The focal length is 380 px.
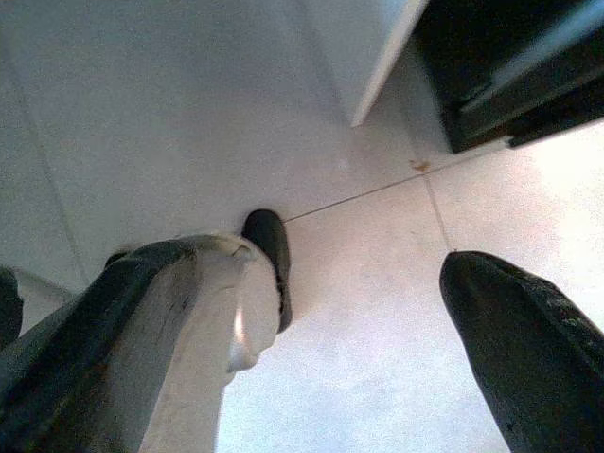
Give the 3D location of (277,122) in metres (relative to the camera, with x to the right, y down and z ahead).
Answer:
(-0.037, -0.157, 0.580)

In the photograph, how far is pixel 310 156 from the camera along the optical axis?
588 mm

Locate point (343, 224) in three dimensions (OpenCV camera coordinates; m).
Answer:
(0.064, -0.003, 0.595)

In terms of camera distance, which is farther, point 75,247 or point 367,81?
point 75,247

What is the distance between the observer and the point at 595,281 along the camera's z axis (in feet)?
1.94

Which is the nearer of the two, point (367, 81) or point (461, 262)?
point (461, 262)

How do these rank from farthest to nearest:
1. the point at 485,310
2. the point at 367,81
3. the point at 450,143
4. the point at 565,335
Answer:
1. the point at 450,143
2. the point at 367,81
3. the point at 485,310
4. the point at 565,335

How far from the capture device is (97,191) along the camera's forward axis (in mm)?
597

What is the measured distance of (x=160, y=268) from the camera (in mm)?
77

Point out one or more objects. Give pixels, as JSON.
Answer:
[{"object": "floor tiles", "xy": [378, 141]}]

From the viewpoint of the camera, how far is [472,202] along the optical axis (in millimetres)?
587

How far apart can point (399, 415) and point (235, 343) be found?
1.522 feet

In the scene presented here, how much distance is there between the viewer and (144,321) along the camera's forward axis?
0.229 feet

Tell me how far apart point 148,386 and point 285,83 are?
0.55m

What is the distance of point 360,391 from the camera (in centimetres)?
60.1

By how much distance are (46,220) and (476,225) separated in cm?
68.4

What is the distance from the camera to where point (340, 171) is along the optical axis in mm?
590

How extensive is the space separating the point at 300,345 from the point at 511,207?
0.39 m
